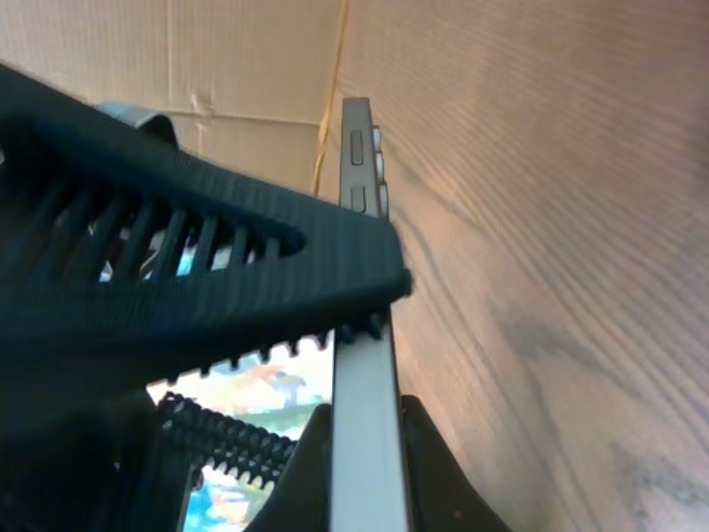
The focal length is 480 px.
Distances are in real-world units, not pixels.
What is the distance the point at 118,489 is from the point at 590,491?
218mm

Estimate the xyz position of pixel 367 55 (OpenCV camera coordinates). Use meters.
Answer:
(0.014, -0.240, 0.544)

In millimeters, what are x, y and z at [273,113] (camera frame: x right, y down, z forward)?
(-114, -217, 678)

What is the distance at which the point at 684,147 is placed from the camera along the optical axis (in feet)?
0.631

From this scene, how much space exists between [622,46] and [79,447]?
264 millimetres

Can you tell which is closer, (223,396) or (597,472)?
(597,472)

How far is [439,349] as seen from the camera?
38.5 cm

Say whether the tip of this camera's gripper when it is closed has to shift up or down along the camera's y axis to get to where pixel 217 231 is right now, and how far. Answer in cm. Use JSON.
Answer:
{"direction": "up", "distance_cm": 4.0}

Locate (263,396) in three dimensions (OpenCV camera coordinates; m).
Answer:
(-0.191, 0.275, 1.008)

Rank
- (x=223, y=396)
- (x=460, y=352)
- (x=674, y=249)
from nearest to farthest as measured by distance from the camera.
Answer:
(x=674, y=249)
(x=460, y=352)
(x=223, y=396)

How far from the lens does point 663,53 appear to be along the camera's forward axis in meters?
0.201

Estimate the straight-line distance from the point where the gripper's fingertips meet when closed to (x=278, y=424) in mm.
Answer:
1044

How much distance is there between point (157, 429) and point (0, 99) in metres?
0.107

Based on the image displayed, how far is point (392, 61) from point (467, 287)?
0.854ft

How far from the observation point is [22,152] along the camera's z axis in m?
0.071

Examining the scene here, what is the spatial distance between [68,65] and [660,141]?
0.645m

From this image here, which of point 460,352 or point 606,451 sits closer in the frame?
point 606,451

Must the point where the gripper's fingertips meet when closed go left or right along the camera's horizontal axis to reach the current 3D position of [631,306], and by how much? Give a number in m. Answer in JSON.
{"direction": "right", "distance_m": 0.126}

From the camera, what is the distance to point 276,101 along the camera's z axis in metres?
0.669

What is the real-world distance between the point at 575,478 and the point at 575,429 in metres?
0.025

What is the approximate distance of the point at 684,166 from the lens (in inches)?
7.58

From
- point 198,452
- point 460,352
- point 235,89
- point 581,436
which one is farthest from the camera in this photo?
point 235,89

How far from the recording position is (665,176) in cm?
20.1

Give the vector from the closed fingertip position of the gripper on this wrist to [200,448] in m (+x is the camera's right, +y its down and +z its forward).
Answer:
(-0.045, 0.020, 0.047)

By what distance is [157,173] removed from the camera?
0.069 meters

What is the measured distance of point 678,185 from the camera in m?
0.195
